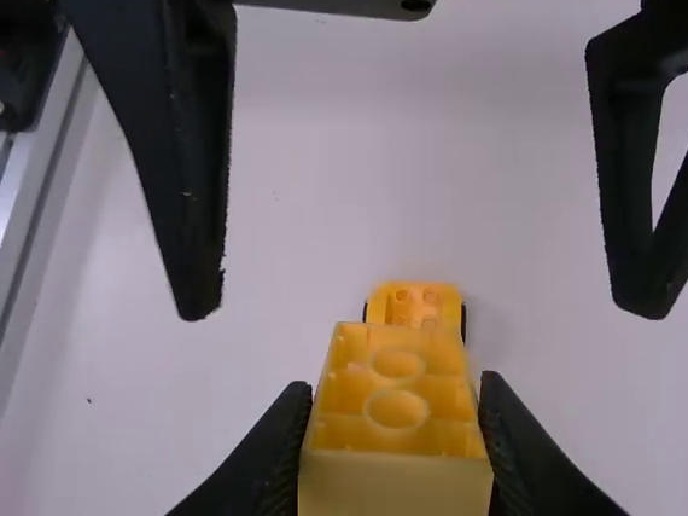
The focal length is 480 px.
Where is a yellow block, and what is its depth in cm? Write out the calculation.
Location: (397, 421)
Endpoints: (310, 419), (476, 419)
Span in pixels = 476 − 310 = 166 px
Real span ≈ 2.9 cm
Distance = focal length × real span / span in pixels = 480 × 2.9 / 166 = 8.4 cm
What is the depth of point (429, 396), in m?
0.091
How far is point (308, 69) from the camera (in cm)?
36.4
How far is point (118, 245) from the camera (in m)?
0.342
